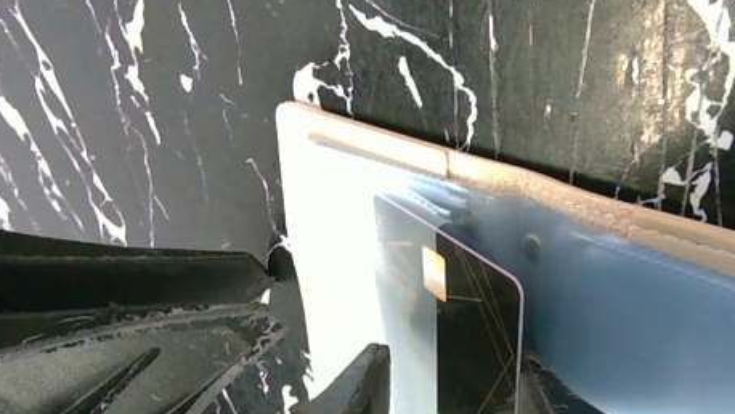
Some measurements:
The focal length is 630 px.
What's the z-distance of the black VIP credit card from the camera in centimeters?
14.3 cm

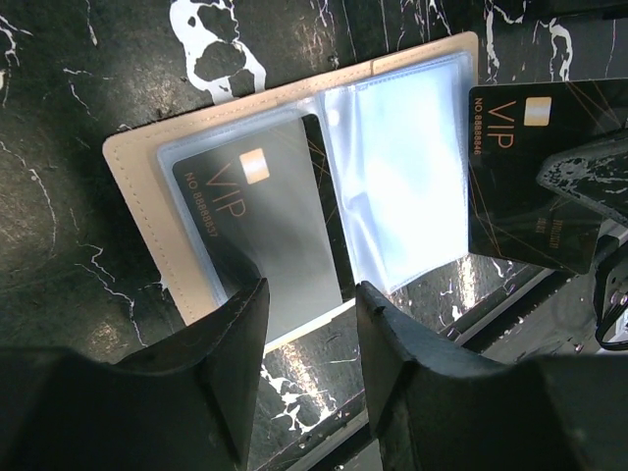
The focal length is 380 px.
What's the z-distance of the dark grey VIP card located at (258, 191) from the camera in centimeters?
14.2 cm

